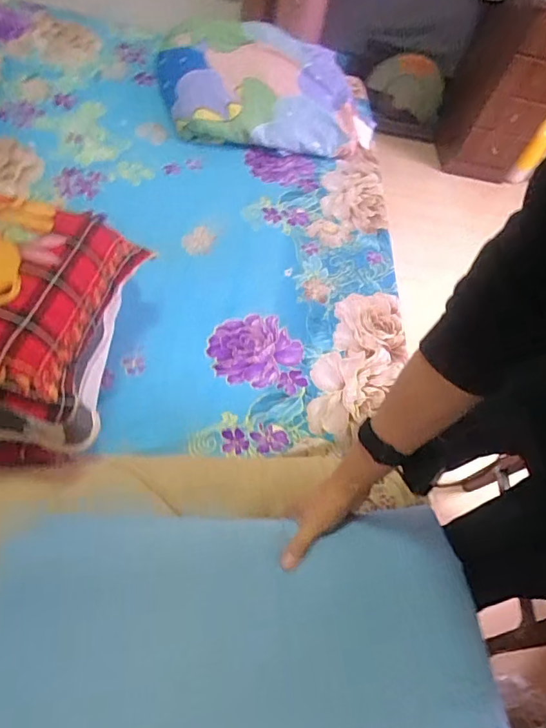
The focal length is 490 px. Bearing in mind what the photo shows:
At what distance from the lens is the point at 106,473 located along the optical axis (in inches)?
26.80

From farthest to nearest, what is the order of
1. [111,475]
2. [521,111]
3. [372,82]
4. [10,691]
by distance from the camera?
[372,82], [521,111], [111,475], [10,691]

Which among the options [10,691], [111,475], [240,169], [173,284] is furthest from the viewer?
[240,169]

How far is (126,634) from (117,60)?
143.8cm

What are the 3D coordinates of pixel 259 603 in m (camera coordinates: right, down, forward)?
(-0.015, 0.270, 0.564)

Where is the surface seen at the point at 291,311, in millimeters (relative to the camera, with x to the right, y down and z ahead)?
(40, -114, 1045)

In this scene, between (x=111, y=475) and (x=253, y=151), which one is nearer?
(x=111, y=475)

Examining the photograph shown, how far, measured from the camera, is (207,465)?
0.752 metres

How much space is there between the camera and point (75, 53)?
52.34 inches

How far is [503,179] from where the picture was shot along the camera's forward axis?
2154mm

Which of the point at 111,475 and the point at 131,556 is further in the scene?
the point at 111,475

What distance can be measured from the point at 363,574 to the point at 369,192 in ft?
3.346

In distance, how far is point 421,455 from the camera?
21.68 inches

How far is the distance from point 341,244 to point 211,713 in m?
0.955

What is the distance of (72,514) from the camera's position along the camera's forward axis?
0.587 m

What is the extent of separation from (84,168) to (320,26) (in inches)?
56.27

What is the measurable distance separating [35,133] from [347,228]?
30.17 inches

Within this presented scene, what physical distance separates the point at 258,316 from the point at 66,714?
70.5 cm

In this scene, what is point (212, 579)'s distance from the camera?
0.573 m

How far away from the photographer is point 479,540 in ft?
2.446

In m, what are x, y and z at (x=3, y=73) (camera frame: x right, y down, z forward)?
(-0.677, -0.730, 1.222)

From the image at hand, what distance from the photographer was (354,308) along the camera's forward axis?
42.71 inches
